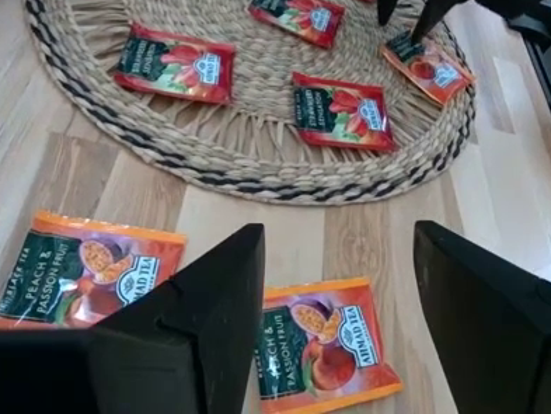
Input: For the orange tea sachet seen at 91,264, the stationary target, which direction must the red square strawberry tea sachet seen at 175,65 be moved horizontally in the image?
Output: left
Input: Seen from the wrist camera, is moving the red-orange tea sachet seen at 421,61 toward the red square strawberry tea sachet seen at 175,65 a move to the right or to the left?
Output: left
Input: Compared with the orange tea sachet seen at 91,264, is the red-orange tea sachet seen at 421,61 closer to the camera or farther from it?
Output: farther
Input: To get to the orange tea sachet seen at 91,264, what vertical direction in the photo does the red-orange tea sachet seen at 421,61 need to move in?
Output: down
